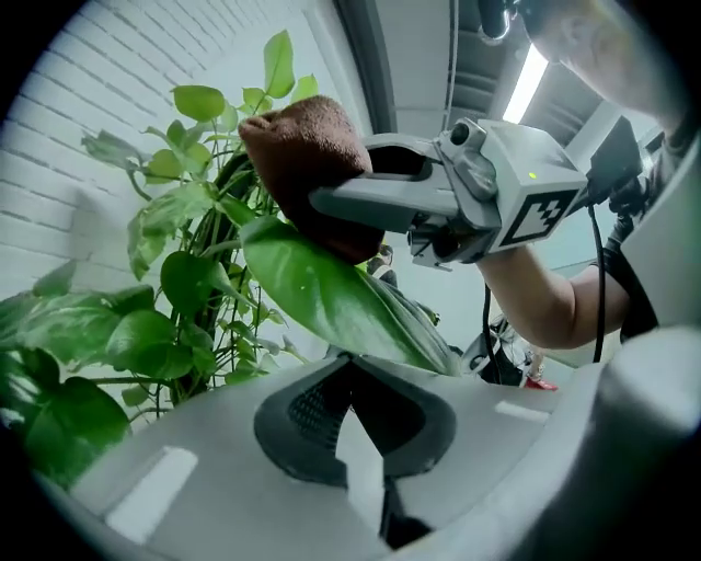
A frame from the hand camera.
[request] Depth reading at the cloth @ (307, 136), in cm? Leave out the unit.
[reply] 7.7
[request] which is nearer, the spot at pixel (440, 213) or the spot at pixel (209, 233)
[reply] spot at pixel (440, 213)
[request] is the spot at pixel (495, 209) further away than 20 centimetres from cam
[reply] No.
